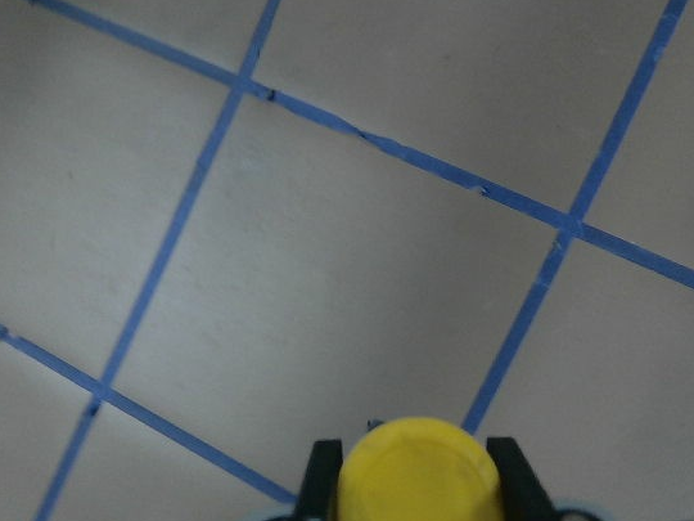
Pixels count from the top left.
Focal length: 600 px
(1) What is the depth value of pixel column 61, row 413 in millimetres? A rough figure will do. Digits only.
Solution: 443
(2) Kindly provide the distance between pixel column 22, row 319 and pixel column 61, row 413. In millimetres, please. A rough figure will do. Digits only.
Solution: 75
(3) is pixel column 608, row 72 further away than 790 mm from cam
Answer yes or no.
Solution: No
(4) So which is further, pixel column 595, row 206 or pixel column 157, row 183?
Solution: pixel column 157, row 183
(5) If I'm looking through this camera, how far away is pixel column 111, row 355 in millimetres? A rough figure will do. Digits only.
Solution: 433
